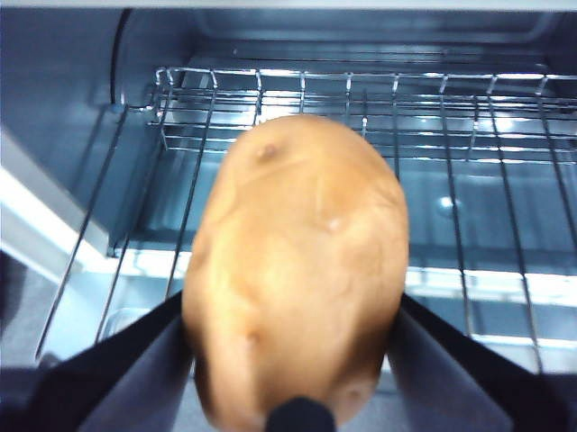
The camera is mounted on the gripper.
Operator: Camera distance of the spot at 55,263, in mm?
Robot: roughly 196 millimetres
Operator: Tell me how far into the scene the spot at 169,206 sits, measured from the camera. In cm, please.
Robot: roughly 23.6 centimetres
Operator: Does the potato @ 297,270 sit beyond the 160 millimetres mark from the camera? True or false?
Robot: false
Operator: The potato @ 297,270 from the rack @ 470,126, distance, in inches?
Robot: roughly 8.7 inches
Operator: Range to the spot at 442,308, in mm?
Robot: roughly 204 millimetres
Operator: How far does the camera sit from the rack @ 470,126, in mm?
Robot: roughly 262 millimetres
